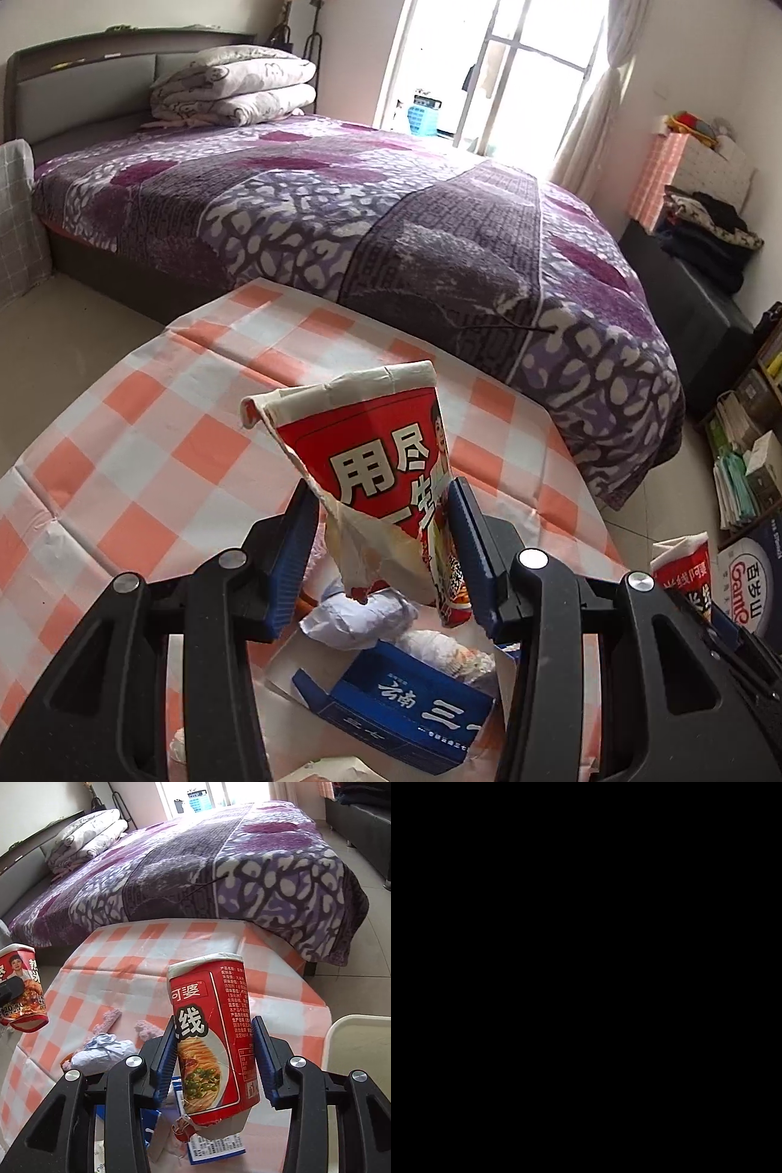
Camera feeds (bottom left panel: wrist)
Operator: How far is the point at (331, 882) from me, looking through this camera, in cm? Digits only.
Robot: 31.5
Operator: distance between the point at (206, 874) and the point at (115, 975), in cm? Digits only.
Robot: 27.7
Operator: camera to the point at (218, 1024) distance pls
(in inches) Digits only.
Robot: 4.0
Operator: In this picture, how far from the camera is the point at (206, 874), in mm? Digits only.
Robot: 415
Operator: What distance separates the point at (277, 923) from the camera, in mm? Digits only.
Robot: 397
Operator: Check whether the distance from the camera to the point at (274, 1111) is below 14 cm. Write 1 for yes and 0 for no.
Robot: 0
